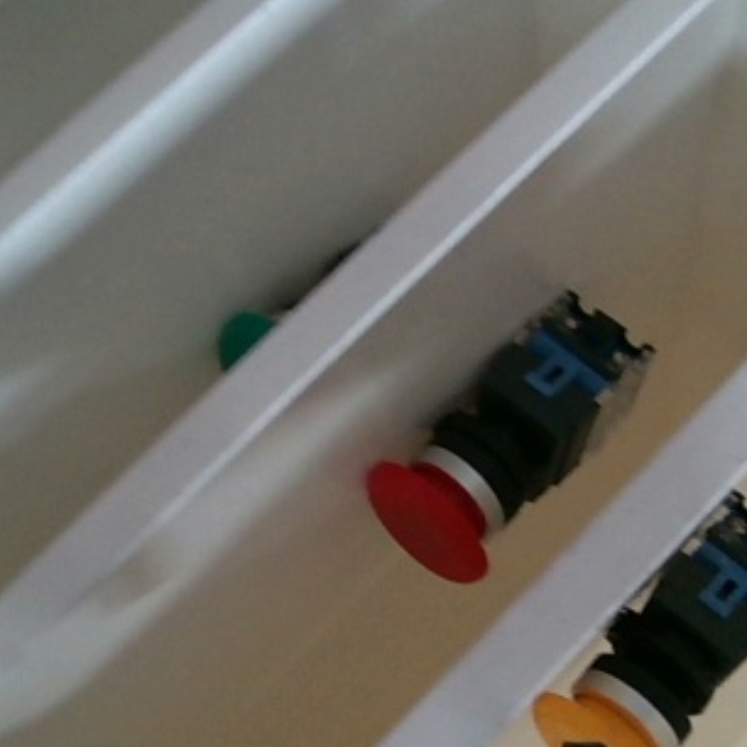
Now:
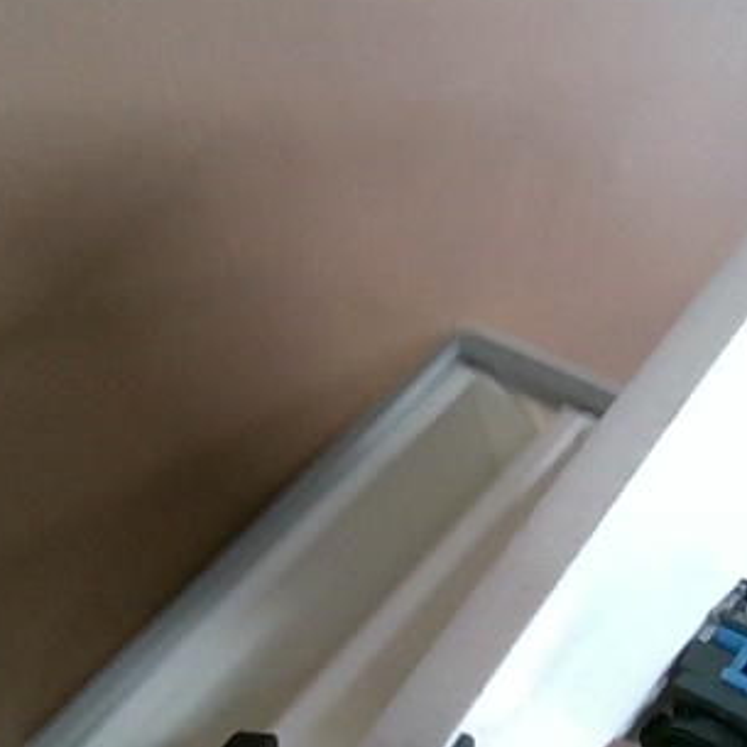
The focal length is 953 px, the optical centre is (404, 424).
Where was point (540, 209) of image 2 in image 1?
out of view
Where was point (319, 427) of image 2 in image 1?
out of view
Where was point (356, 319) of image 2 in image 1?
out of view
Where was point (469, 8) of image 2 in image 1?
out of view
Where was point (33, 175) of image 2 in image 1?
out of view
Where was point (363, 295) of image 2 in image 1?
out of view
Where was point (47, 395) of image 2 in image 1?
out of view
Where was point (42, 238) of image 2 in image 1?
out of view
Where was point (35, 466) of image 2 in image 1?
out of view
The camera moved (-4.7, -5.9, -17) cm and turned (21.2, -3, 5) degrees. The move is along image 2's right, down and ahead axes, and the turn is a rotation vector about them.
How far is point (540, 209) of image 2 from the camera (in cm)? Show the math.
In image 1: out of view, so can't triangulate
Depth by eye ≈ 48.6 cm
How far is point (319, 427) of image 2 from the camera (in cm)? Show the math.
In image 1: out of view, so can't triangulate
Depth by eye ≈ 43.5 cm
